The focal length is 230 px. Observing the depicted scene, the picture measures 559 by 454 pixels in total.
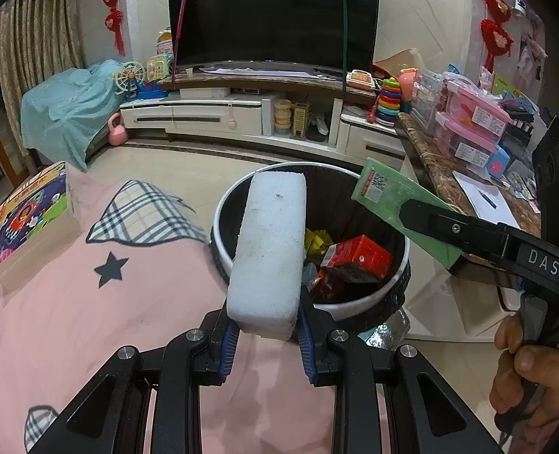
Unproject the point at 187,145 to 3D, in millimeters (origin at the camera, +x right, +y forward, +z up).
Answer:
(-592, 1370, 539)

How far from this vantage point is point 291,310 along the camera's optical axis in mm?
84

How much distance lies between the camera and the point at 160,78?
1211 mm

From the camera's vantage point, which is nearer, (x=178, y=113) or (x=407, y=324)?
(x=407, y=324)

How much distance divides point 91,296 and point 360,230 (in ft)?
1.117

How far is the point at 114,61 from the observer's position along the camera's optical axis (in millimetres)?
1187

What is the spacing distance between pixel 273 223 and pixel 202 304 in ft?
0.411

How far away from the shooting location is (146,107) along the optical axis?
124.0 centimetres

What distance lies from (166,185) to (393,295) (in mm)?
1184

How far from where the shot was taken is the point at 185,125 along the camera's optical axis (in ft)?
4.190

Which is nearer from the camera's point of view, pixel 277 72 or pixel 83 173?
pixel 83 173

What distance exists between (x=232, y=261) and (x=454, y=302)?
2.473 feet

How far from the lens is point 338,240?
0.349 meters

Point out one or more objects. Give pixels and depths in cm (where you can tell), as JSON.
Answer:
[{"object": "round trash bin", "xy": [367, 302], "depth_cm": 17.0}, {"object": "marble counter", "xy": [447, 175], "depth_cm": 42.3}, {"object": "TV cabinet", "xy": [239, 114], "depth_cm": 115.1}, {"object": "pink tablecloth", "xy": [70, 325]}, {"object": "red carton", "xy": [360, 257], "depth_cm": 22.2}, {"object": "white foam block", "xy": [271, 246], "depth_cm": 9.6}]

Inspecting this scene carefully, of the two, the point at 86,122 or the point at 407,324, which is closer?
the point at 407,324

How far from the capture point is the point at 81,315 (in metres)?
0.160

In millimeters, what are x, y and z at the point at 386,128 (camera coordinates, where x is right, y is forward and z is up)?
(508, 948, 468)

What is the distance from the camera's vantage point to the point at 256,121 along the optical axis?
1.164m
